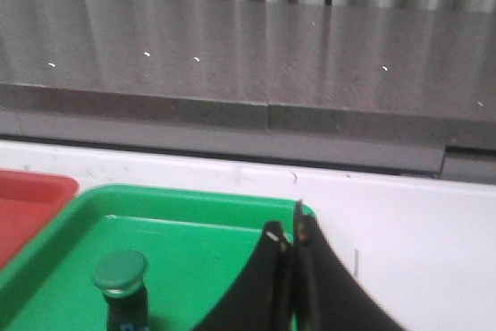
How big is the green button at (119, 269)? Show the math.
Real span ≈ 3.5 cm
Endpoints: (113, 296), (125, 250)
Span in the image = sqrt((125 - 113)^2 + (296 - 250)^2) = 48 px
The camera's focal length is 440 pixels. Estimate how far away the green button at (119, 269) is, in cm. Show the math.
Depth = focal length * real span / span in the image = 440 * 3.5 / 48 = 32.1 cm
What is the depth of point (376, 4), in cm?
113.1
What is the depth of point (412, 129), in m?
0.536
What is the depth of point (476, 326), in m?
0.374
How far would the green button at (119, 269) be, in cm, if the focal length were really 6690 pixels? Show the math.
Depth = focal length * real span / span in the image = 6690 * 3.5 / 48 = 487.8 cm
